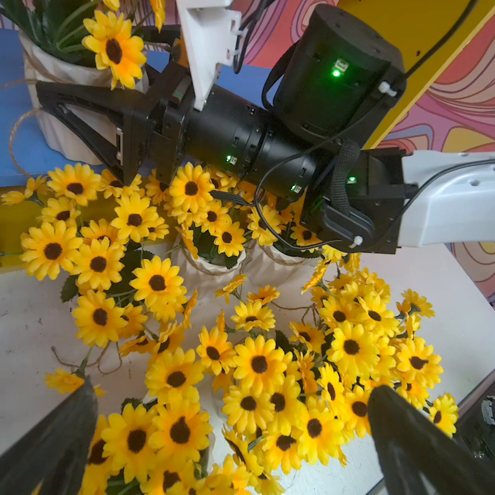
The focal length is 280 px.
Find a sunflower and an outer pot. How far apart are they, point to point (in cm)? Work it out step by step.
Sunflower: at (52, 244), depth ~ 18.7 cm
Outer pot: at (43, 67), depth ~ 18.8 cm
Difference across the image ~ 11.3 cm
Depth difference = 18.8 - 18.7 = 0.1 cm
Distance = sqrt(difference across the image**2 + depth difference**2) = sqrt(11.3**2 + 0.1**2) = 11.3 cm
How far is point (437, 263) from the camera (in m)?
0.595
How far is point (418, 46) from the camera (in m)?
0.348
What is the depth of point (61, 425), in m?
0.076
